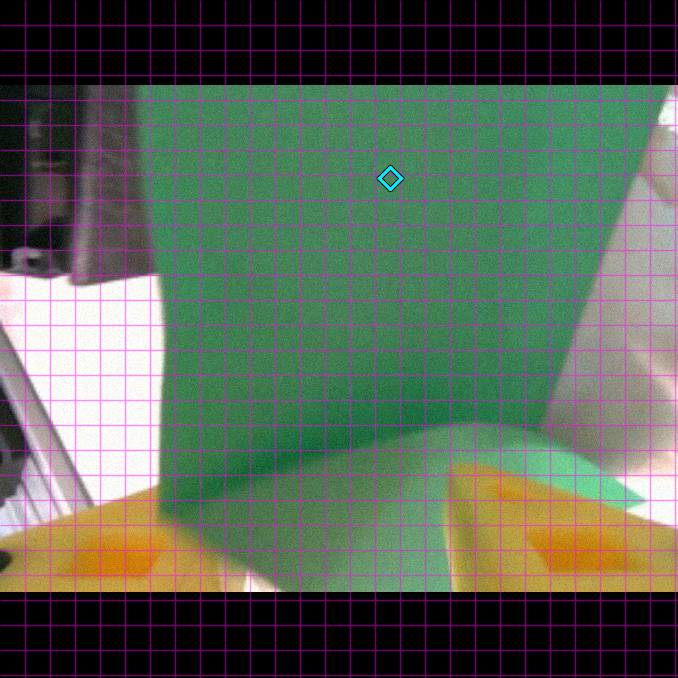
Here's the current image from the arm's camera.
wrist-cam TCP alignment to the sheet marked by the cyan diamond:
0.006 metres to the right, 0.047 metres up
